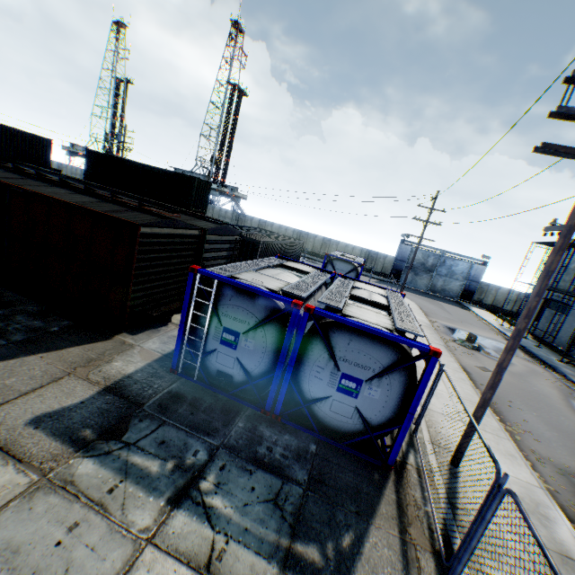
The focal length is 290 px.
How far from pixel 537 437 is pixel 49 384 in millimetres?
14802

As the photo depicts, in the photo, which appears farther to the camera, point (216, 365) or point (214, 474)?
point (216, 365)

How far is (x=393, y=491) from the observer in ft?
19.6

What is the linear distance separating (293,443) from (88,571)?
3.94m

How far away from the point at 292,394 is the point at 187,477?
2906 mm

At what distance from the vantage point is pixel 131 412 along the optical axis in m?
6.15

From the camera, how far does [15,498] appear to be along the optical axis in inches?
162

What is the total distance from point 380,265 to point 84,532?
42.9m

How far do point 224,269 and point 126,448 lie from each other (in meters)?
4.58

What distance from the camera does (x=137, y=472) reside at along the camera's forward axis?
4953 mm

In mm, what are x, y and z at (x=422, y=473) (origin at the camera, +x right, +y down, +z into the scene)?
(3156, 4331, 6711)

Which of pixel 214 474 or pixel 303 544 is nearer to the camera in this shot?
pixel 303 544

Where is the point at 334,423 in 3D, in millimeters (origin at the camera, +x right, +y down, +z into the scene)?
(1126, 3249, 6863)

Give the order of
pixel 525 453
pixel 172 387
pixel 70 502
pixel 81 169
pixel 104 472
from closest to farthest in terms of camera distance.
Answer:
1. pixel 70 502
2. pixel 104 472
3. pixel 172 387
4. pixel 525 453
5. pixel 81 169

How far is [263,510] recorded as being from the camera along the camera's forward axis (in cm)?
489

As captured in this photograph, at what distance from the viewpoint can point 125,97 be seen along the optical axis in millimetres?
67875

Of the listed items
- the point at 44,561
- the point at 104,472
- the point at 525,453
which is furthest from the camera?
the point at 525,453

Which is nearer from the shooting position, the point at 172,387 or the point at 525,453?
the point at 172,387

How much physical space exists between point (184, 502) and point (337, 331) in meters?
4.21

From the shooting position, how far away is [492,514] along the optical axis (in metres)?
3.99

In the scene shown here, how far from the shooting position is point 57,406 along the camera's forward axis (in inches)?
229

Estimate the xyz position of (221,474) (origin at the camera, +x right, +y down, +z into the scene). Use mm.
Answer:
(-1222, 3467, 5320)

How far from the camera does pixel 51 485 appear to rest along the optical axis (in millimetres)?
4402
